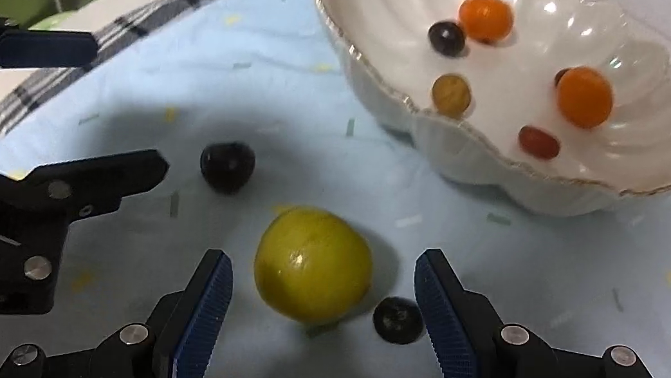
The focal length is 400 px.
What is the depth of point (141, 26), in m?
0.301
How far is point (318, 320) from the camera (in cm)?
14.3
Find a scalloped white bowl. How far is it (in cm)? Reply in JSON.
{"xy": [380, 7], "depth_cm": 29.1}
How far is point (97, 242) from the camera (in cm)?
17.4
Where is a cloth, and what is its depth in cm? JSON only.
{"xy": [212, 88], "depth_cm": 25.1}
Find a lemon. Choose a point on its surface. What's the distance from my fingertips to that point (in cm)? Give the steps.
Where the fingertips would meet: pixel (327, 259), depth ≈ 12.9 cm
Lemon: pixel (312, 263), depth ≈ 13.7 cm
Ahead = object depth - fingertip depth = 13.7 - 12.9 = 0.8 cm
Right of the fingertips ≈ -0.5 cm
Down from the fingertips ≈ 0.3 cm
Total distance = sqrt(ahead^2 + right^2 + down^2) = sqrt(0.8^2 + (-0.5)^2 + 0.3^2) = 1.0 cm
